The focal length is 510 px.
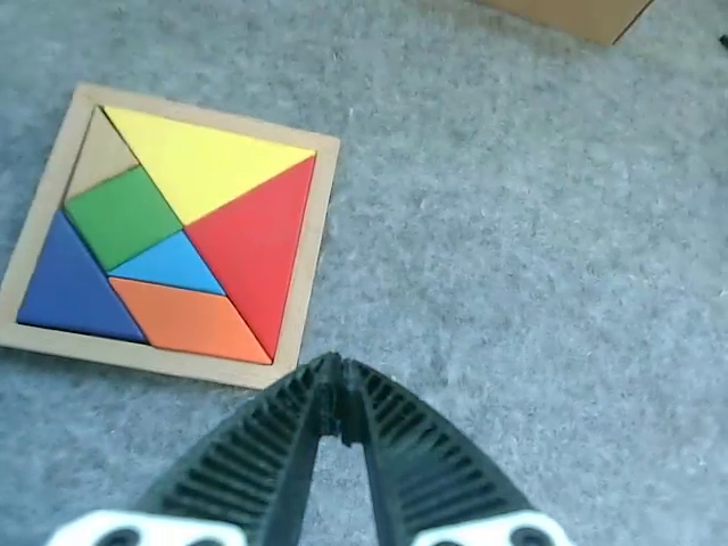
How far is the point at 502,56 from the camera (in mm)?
288

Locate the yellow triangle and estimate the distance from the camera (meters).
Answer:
[198,159], 0.229 meters

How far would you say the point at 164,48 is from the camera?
0.253 meters

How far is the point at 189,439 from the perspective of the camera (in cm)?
20.4

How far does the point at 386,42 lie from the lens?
10.90 inches

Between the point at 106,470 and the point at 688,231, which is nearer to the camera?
the point at 106,470

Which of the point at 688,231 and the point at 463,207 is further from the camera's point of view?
the point at 688,231

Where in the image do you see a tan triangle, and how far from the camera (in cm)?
(97, 154), 22.4 cm

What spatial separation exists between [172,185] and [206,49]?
8.1 centimetres

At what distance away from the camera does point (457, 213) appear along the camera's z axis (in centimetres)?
25.4

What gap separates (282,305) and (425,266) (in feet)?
0.231

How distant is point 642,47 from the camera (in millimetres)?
309

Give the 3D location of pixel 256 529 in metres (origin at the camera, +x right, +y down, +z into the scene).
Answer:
(-0.018, 0.039, 0.078)

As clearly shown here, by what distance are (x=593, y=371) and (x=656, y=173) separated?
0.121 metres

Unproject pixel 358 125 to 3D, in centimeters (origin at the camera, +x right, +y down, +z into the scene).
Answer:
(-0.9, -7.5, 25.9)

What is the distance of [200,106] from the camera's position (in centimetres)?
24.7

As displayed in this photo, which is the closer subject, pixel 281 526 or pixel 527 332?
pixel 281 526

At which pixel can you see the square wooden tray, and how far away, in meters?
(205, 121), 0.235 meters

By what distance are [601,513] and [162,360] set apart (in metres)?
0.197

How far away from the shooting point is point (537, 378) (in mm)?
237
